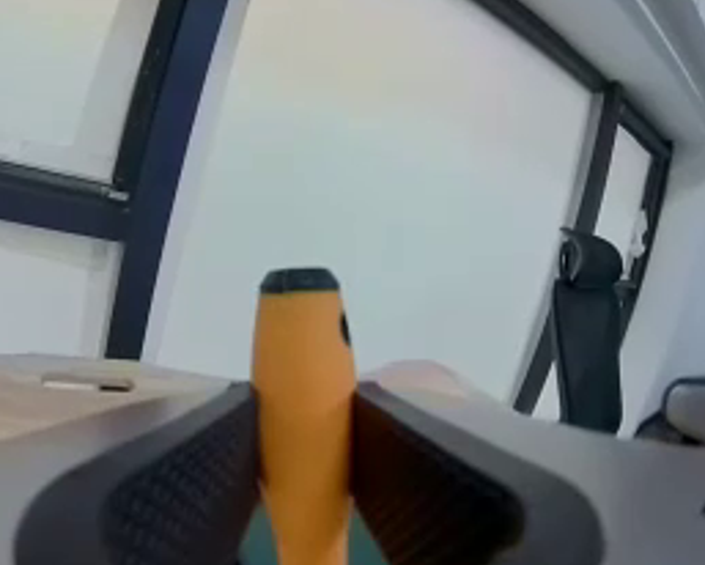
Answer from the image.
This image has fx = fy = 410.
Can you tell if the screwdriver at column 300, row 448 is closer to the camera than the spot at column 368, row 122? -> Yes.
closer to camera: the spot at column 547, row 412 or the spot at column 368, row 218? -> The spot at column 368, row 218.
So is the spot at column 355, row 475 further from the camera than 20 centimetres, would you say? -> No.
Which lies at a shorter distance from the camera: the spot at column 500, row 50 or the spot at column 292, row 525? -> The spot at column 292, row 525.
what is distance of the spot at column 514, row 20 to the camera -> 107.2 centimetres.
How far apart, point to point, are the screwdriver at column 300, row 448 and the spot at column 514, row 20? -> 136.8 centimetres.
